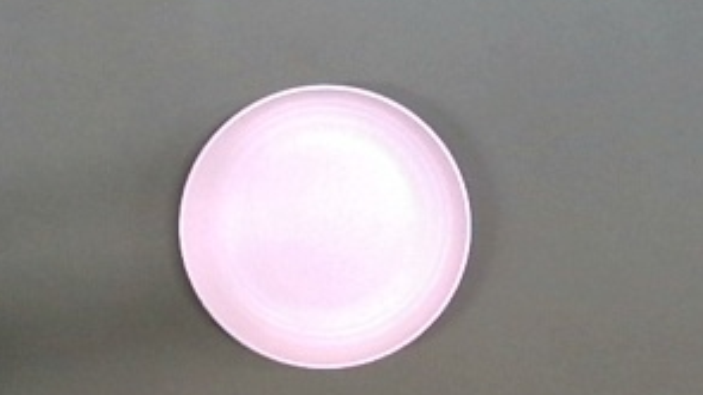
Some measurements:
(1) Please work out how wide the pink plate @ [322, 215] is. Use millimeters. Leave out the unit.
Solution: 197
